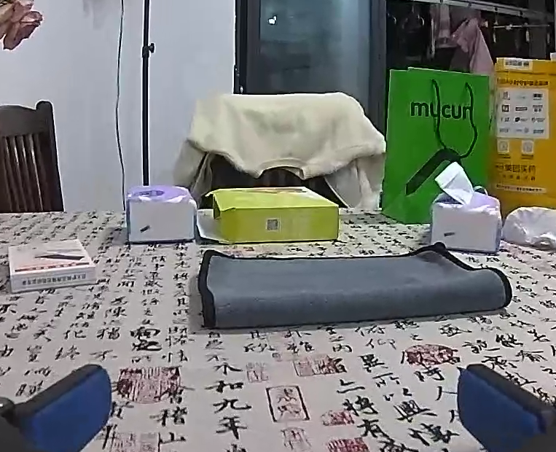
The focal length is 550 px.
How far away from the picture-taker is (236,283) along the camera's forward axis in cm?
51.7

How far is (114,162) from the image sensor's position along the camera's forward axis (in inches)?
81.51

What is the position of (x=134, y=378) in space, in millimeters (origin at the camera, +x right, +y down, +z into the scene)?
(-101, 106, 364)

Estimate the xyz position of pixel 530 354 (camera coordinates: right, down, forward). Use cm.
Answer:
(20.6, 10.4, 40.2)

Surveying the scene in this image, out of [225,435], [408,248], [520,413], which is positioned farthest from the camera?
[408,248]

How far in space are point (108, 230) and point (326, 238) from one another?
1.134 feet

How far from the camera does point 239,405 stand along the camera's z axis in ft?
1.103

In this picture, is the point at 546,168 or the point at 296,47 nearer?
the point at 546,168

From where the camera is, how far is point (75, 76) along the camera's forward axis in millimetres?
1781

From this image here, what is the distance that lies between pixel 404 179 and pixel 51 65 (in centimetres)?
116.4

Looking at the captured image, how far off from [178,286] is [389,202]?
0.523m

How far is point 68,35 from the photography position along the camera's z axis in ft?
5.485

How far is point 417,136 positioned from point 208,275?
523 millimetres

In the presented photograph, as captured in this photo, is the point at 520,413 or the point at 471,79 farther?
the point at 471,79

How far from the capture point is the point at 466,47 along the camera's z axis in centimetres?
309.3

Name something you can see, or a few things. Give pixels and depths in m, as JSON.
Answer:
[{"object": "grey towel", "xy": [347, 289], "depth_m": 0.482}]

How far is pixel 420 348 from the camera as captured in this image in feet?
1.385

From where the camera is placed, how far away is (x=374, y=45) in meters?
2.400
